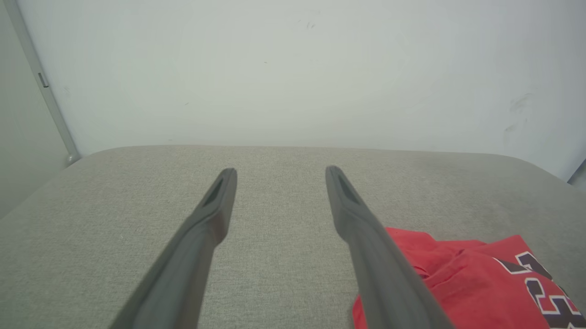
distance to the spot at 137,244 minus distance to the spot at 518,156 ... -547 mm
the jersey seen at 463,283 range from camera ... 178 mm
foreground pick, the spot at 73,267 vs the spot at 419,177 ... the spot at 73,267
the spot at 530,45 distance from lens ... 604 mm
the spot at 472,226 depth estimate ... 319 mm
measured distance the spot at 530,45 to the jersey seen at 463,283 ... 814 mm
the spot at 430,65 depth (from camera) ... 612 mm
